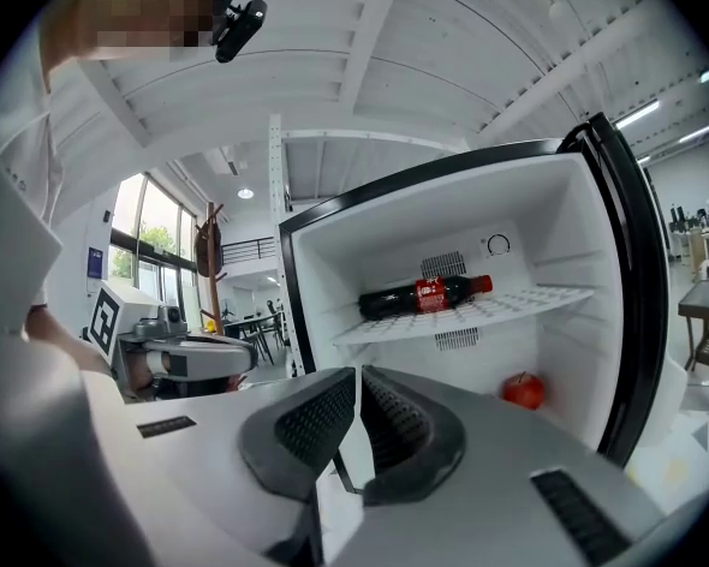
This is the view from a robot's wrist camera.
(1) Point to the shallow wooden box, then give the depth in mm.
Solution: no shallow wooden box in view
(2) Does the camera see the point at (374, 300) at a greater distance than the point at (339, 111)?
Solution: no
